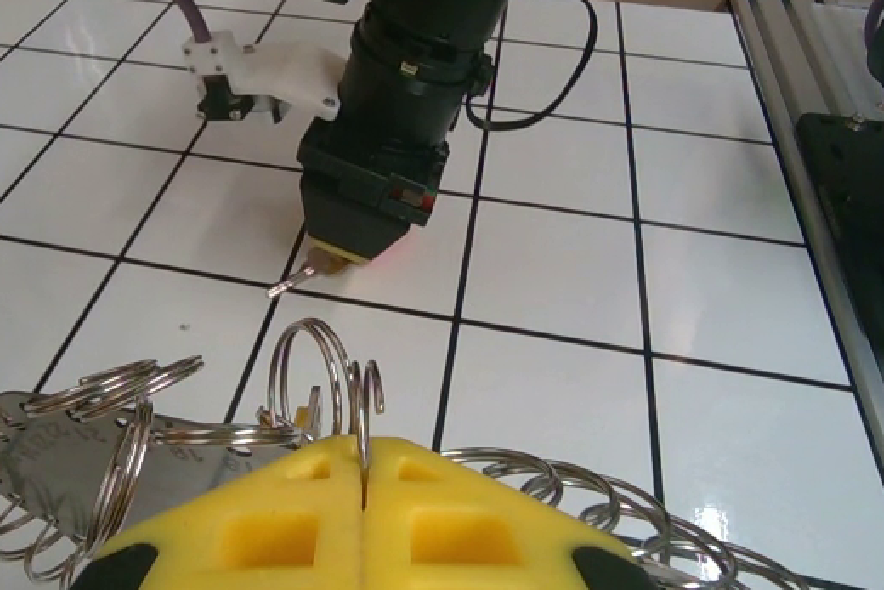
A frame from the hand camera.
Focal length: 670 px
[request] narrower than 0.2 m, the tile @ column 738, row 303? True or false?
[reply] true
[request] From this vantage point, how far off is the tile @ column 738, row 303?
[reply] 0.372 m
